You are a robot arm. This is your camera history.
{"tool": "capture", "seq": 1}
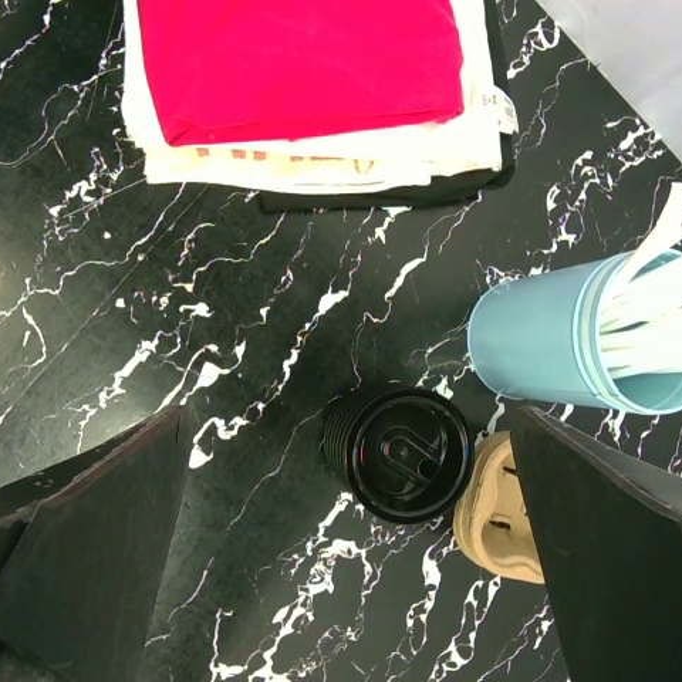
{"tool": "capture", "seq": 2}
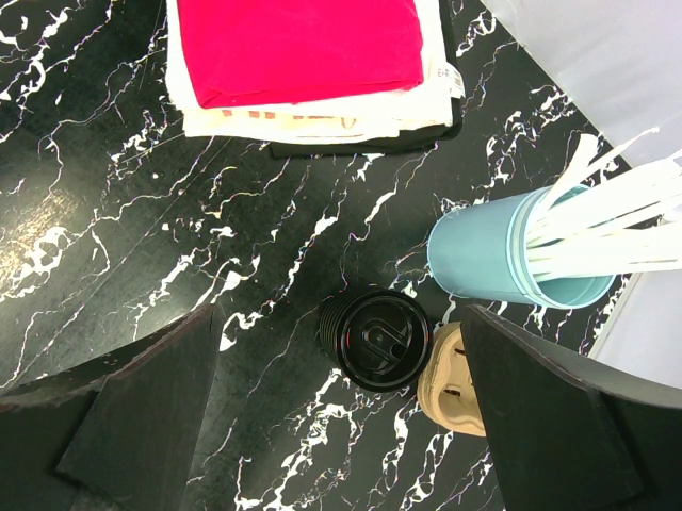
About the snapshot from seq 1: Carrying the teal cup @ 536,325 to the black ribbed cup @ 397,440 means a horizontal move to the left in the frame.
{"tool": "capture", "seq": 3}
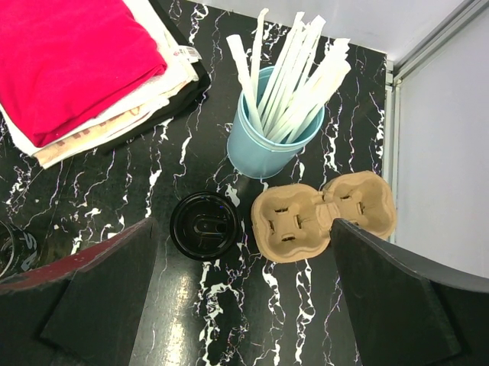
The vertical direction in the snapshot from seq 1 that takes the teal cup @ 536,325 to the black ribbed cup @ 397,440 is down.
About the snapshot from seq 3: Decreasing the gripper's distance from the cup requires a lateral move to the right.
